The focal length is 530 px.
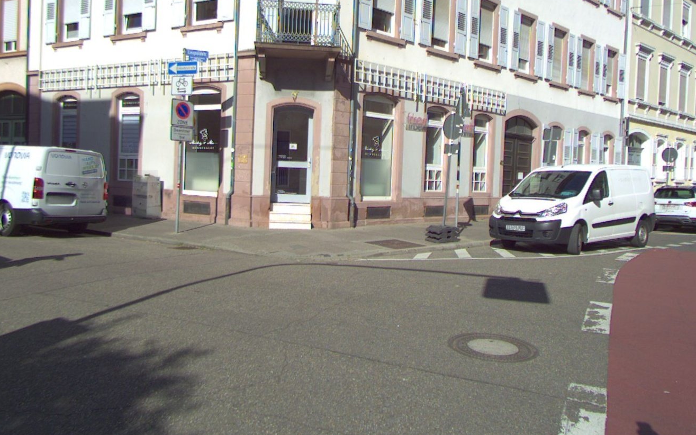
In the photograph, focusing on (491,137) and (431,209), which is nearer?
(431,209)

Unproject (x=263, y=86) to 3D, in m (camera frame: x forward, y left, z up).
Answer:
(12.85, 2.10, 3.15)

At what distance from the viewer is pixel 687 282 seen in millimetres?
7971

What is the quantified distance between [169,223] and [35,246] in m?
4.07

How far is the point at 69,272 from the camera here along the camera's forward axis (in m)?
6.98

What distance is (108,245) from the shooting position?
10001mm

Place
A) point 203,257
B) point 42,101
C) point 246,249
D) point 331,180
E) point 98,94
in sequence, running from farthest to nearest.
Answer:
point 42,101
point 98,94
point 331,180
point 246,249
point 203,257

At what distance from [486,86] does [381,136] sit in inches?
156

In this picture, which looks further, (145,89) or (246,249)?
(145,89)

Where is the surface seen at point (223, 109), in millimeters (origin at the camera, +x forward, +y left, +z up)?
(13342, 3233, 2690)

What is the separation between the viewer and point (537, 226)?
35.7 ft

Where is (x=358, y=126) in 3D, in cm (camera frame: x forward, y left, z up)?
(1377, -26, 232)

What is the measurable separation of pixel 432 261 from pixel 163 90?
361 inches

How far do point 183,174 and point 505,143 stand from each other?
35.3ft

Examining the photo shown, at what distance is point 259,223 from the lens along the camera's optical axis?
13090 mm

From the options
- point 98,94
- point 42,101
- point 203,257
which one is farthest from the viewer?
point 42,101

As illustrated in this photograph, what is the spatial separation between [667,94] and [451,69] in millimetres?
17491

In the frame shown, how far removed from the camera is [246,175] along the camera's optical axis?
42.8 feet

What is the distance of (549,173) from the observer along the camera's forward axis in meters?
13.2

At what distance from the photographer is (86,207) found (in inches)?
444

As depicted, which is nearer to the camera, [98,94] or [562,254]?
[562,254]

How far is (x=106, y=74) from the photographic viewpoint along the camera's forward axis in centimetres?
1513

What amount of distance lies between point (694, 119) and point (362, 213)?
25439 millimetres
